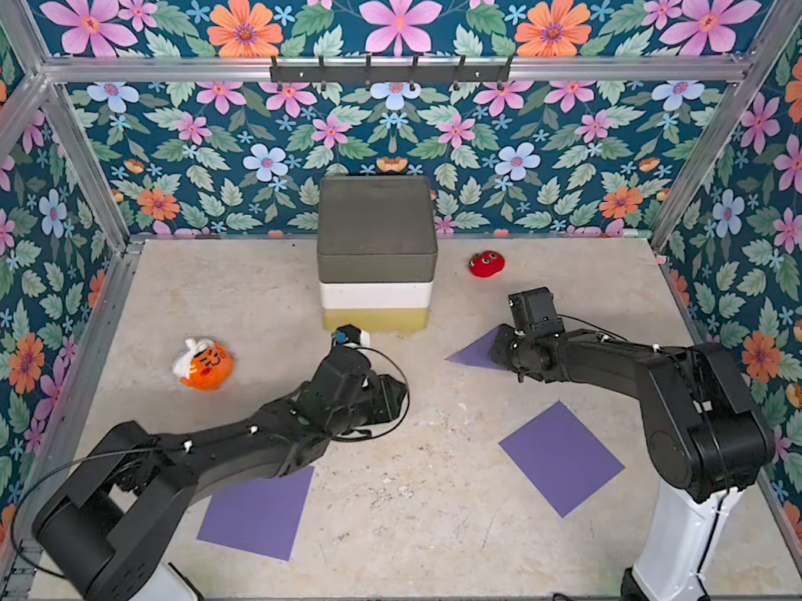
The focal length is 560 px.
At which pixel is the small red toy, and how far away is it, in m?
(485, 265), 1.138 m
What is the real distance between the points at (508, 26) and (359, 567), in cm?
86.8
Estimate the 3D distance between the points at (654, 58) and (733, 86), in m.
0.149
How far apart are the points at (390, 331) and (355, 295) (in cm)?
12.3
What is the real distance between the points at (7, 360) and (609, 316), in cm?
106.5
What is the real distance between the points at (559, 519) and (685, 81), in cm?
77.5
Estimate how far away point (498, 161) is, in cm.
112.0
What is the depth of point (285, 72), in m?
0.939
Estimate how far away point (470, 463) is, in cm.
91.0
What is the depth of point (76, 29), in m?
0.906
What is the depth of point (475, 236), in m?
1.260
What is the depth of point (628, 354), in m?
0.624
